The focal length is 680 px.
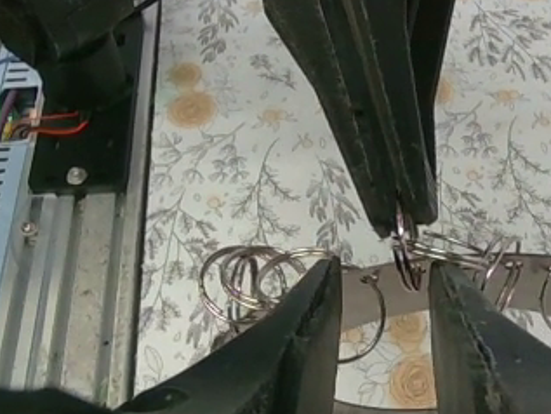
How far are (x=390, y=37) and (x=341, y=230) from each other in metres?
0.38

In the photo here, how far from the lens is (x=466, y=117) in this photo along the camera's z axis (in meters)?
0.56

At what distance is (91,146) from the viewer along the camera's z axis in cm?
55.4

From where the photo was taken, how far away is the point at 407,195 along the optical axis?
14.2cm

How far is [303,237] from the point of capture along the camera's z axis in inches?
19.98

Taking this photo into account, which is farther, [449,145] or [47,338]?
[449,145]

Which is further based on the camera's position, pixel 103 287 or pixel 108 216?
pixel 108 216

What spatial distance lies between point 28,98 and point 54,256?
160 mm

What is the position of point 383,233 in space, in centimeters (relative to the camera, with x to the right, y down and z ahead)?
(2.4, 0.6, 14.8)

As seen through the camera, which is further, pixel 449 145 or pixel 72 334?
pixel 449 145

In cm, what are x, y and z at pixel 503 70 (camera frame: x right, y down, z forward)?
(20.5, -12.3, 58.8)

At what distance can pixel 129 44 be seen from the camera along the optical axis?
0.61 metres

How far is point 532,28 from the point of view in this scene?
0.61m

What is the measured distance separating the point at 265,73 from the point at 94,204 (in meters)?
0.18

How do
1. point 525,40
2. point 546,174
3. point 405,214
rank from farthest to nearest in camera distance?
point 525,40
point 546,174
point 405,214

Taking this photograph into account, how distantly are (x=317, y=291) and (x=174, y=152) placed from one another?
44.8cm

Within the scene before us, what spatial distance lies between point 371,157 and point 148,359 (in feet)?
1.18

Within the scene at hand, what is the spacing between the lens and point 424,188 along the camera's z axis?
0.462 ft

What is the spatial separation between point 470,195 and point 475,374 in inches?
17.82

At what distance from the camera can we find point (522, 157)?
1.750ft

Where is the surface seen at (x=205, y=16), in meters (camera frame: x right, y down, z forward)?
(-0.063, -0.177, 0.645)

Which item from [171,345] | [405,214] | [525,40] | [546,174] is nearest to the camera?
[405,214]

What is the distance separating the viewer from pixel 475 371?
0.08 meters
